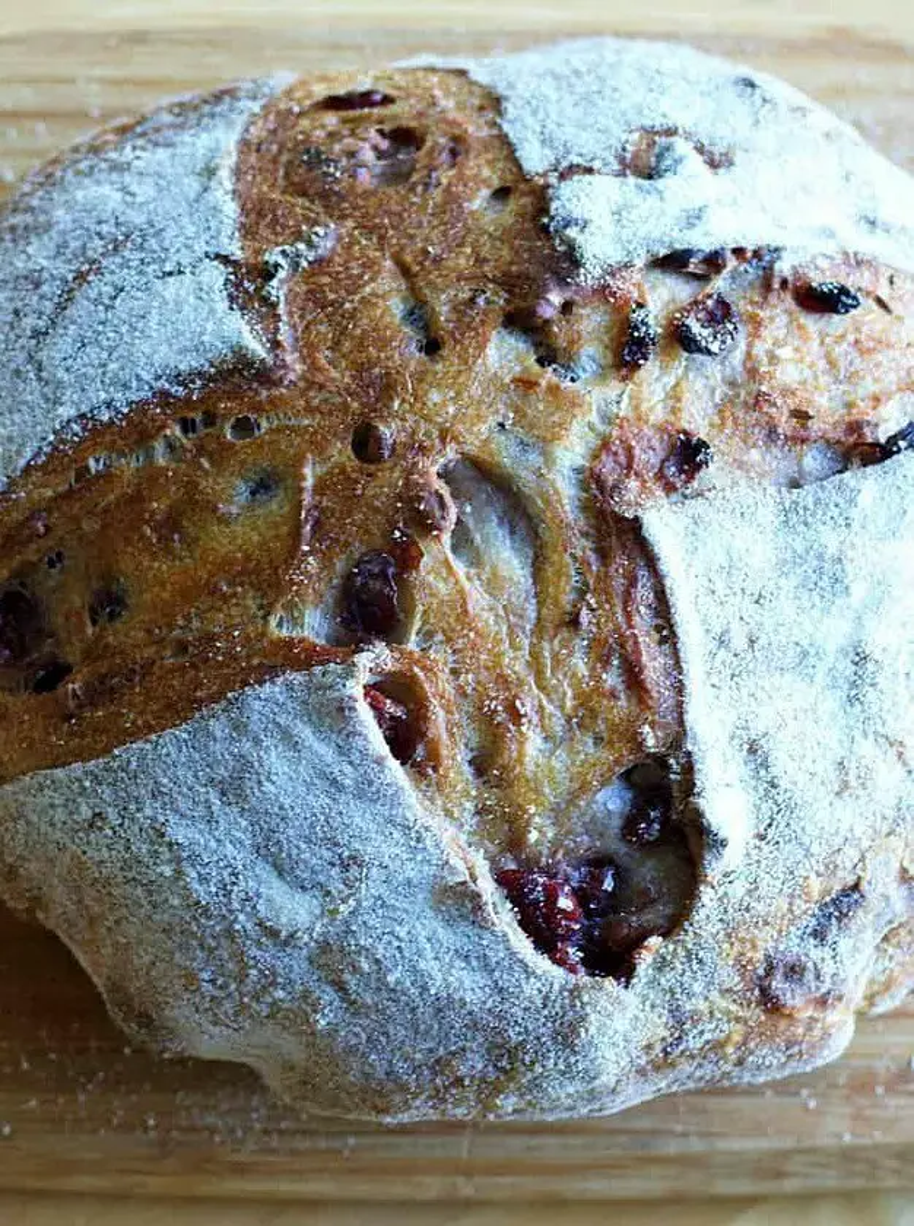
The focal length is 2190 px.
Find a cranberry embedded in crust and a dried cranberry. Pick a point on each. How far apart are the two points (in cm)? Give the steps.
Cranberry embedded in crust: at (543, 908), depth ~ 37.4 cm
Dried cranberry: at (373, 596), depth ~ 37.1 cm
Gap in the image plane ~ 6.1 cm
Depth gap = 37.4 - 37.1 = 0.3 cm
Straight-line distance = sqrt(gap in the image plane**2 + depth gap**2) = sqrt(6.1**2 + 0.3**2) = 6.1 cm
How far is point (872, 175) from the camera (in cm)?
41.6
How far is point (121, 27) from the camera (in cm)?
48.9
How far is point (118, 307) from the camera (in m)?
0.384
